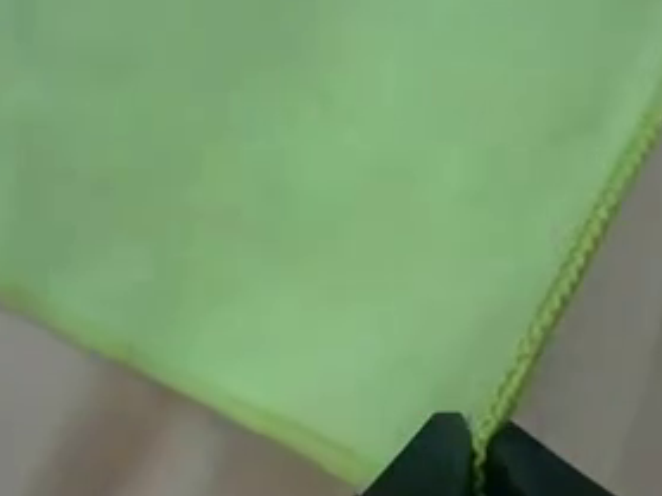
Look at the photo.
**I'd like the distance from the camera to pixel (473, 157). (Unit: centimeters) No need to be exact.**
25 centimeters.

**How far is pixel (41, 84) to pixel (454, 217), in centimeters? No need to be exact.**
12 centimeters.

**From where this photo was taken, how far away is pixel (454, 217), in centimeters? No need to be exact.**
24 centimeters.

**Compute the depth of pixel (373, 369) in camera coordinates. (Unit: centimeters) No need to be exact.**
23 centimeters.

**How far apart, point to point, are pixel (117, 435) and pixel (473, 157), in centimeters? No need to be exact.**
14 centimeters.

**camera to pixel (117, 435) distance pls
(Unit: centimeters) No need to be exact.**
21 centimeters.

**is the camera less than 40 centimeters away from pixel (41, 84)**
Yes.

**For pixel (34, 86) and pixel (487, 456), which is farther from the camera?**
Pixel (34, 86).

